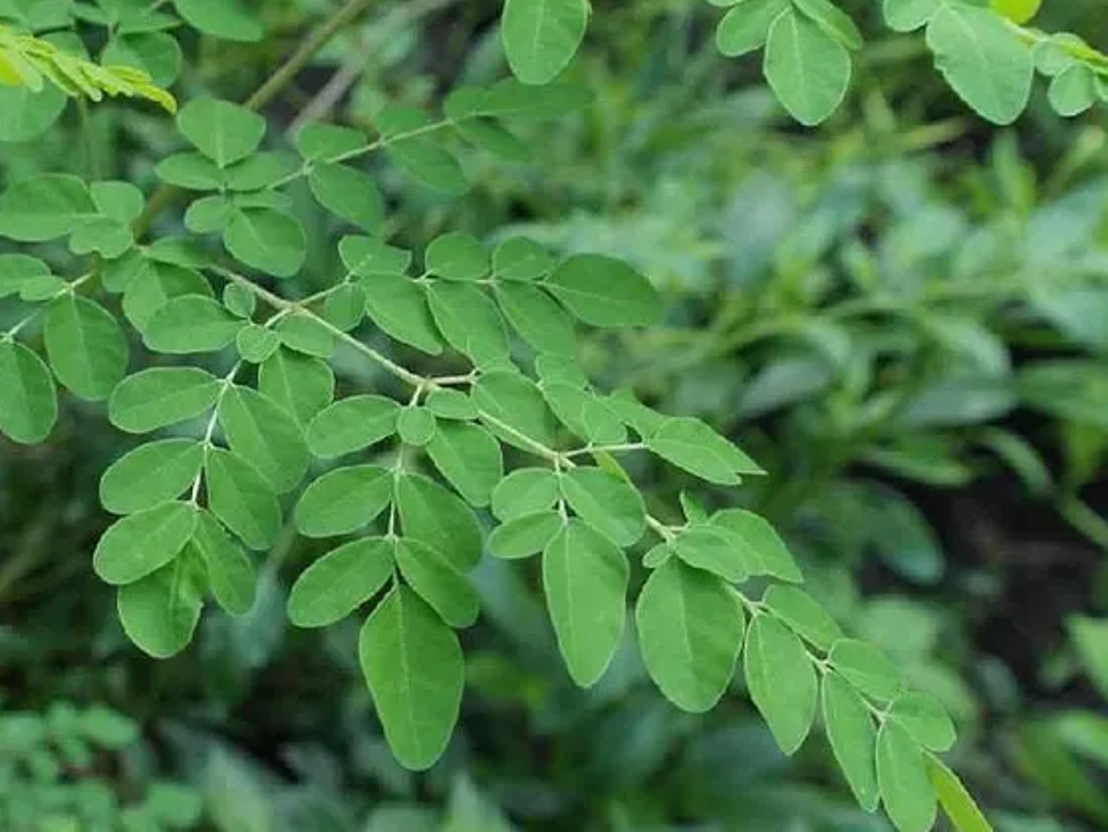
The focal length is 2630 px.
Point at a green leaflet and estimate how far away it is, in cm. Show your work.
Location: (412, 676)
Endpoints: (398, 586), (427, 767)
Apparent span = sqrt((427 - 398)^2 + (767 - 586)^2) = 183 px
Actual span: about 2.1 cm
Depth = focal length * actual span / apparent span = 2630 * 2.1 / 183 = 30.2 cm
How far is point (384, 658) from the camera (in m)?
0.301
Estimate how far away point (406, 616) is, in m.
0.302
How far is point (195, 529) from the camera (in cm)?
30.8
